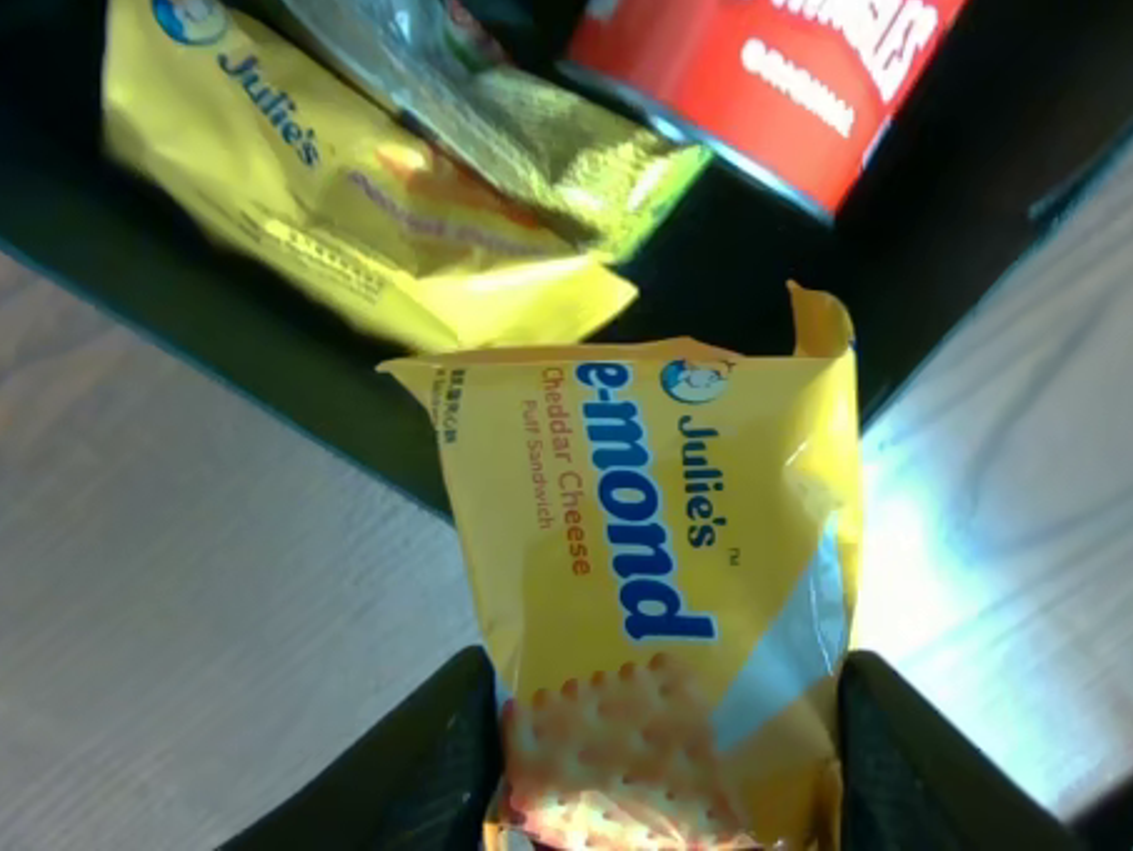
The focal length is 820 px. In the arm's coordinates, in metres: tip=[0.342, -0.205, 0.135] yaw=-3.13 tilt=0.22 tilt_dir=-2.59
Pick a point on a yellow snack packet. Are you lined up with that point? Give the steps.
Yellow snack packet: at (361, 178)
Going straight down, the gripper lands at: (655, 689)
Offset right in the image ≈ -0.043 m
Offset up in the image ≈ 0.050 m
Image right, in the arm's axes = (cos(yaw), sin(yaw)) = (cos(-3.13), sin(-3.13)) = (-1.000, -0.012)
Image up, in the arm's axes = (-sin(yaw), cos(yaw)) = (0.012, -1.000)
Move = offset right × image right + offset up × image up = -0.043 × (-1.000, -0.012) + 0.050 × (0.012, -1.000) = (0.044, -0.049) m
New position = tip + move = (0.342, -0.205) + (0.044, -0.049) = (0.386, -0.254) m
Distance to move = √(0.044² + (-0.049)²) = 0.066 m
Lined up (within 0.02 m)? 0.066 ≥ 0.02, so no
